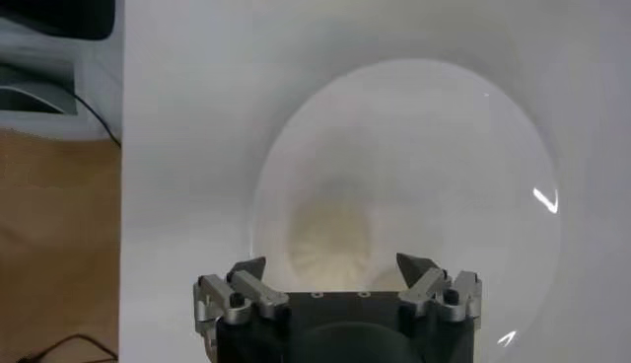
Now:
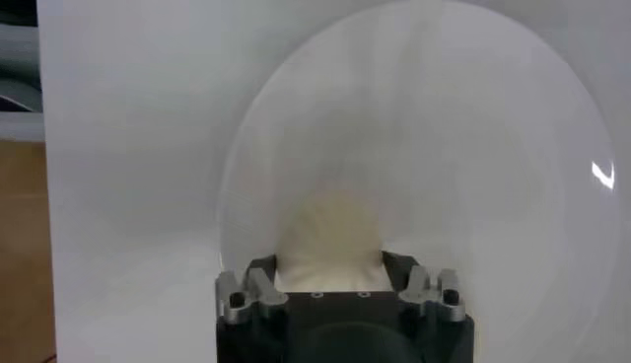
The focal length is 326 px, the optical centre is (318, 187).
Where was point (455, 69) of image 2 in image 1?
[436, 113]
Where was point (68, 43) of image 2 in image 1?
[148, 83]
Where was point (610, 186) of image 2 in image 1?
[556, 209]
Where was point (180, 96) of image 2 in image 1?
[227, 125]
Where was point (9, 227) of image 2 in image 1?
[33, 218]
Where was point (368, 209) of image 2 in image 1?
[364, 217]
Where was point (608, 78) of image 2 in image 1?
[557, 124]
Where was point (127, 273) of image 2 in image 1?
[178, 257]
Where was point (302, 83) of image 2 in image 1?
[319, 119]
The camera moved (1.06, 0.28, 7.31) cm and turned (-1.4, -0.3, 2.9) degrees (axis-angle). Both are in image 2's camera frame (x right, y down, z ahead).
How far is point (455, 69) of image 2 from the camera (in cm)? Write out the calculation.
In image 1: (436, 113)
Lens distortion: small
With the camera's turn undone = (436, 113) rotated by (1.4, 0.3, -2.9) degrees = (435, 98)
Disparity in y = 98 - 69 = 29 px
Pixels from centre = 98 - 187 = -89 px
Depth = (focal length × move down - pixels from centre × move ahead) / disparity = (326 × 0.28 - (-89) × 7.31) / 29 = (91.28 - (-650.59)) / 29 = 741.87 / 29 = 25.6 cm
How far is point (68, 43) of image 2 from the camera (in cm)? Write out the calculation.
In image 1: (148, 83)
Lens distortion: small
With the camera's turn undone = (148, 83) rotated by (1.4, 0.3, -2.9) degrees = (144, 83)
Disparity in x = 144 - 68 = 76 px
Pixels from centre = 144 - 318 = -174 px
Depth = (focal length × move right - pixels from centre × move ahead) / disparity = (326 × 1.06 - (-174) × 7.31) / 76 = (345.56 - (-1271.94)) / 76 = 1617.5 / 76 = 21.3 cm
